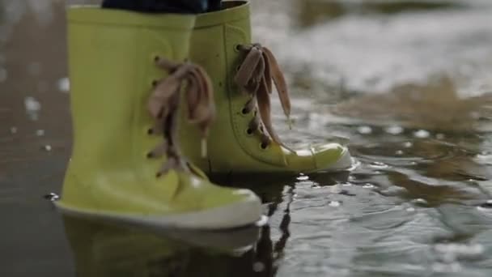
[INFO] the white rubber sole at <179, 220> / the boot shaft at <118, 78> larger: white rubber sole
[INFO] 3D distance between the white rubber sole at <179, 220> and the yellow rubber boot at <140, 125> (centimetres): 13
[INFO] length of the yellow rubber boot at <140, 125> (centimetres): 26
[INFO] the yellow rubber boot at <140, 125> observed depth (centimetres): 147
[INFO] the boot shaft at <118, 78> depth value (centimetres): 146
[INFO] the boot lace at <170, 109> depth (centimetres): 144
